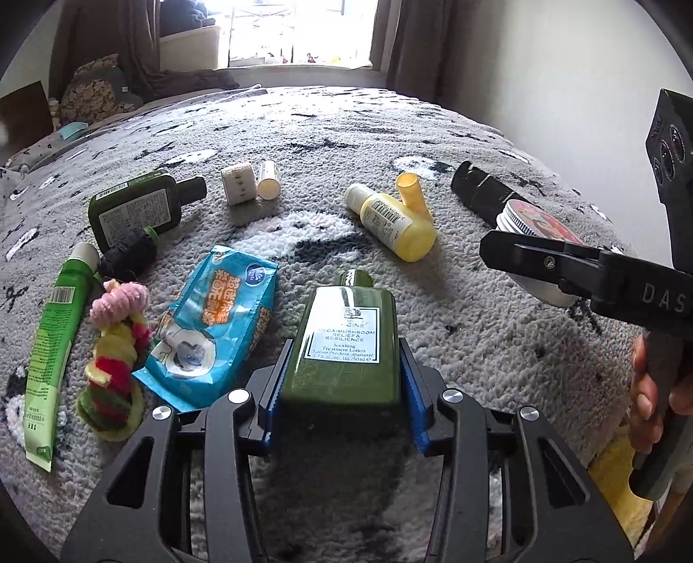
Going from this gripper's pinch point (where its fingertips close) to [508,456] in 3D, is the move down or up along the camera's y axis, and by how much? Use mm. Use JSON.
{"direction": "down", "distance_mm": 18}

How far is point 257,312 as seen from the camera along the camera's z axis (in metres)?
0.119

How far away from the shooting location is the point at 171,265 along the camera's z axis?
0.151 metres

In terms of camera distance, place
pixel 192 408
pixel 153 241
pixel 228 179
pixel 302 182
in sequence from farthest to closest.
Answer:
pixel 302 182
pixel 228 179
pixel 153 241
pixel 192 408

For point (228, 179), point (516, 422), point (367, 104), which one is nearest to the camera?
point (516, 422)

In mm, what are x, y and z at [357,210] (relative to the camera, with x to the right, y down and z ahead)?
(8, -53, 200)

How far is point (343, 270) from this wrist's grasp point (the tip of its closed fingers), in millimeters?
53

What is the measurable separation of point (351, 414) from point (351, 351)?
0.077 feet

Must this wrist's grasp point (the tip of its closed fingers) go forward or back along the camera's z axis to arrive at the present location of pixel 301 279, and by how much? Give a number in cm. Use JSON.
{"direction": "forward", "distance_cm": 2.4}

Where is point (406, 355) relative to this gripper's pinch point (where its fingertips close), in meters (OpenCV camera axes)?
(0.023, -0.005, -0.031)

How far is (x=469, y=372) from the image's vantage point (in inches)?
4.61

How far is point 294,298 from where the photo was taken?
0.144m

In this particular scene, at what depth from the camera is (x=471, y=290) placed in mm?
160

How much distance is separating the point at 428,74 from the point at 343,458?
6.086ft

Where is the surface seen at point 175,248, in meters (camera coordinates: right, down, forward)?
(-0.123, -0.022, 0.162)

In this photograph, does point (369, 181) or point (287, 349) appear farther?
point (369, 181)

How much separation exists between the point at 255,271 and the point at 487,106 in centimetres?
176.3

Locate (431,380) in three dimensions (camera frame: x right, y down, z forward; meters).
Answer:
(0.029, 0.036, 0.086)

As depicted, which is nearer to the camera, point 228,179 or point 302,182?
point 228,179

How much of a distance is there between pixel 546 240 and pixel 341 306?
94mm

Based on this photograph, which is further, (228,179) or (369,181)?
(369,181)

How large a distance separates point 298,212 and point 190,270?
95 millimetres

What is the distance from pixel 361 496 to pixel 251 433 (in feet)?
0.169

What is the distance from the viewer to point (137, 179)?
0.496 feet

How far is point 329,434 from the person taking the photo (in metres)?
0.093

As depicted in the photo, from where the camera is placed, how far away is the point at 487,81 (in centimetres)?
112.9

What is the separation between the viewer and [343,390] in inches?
3.25
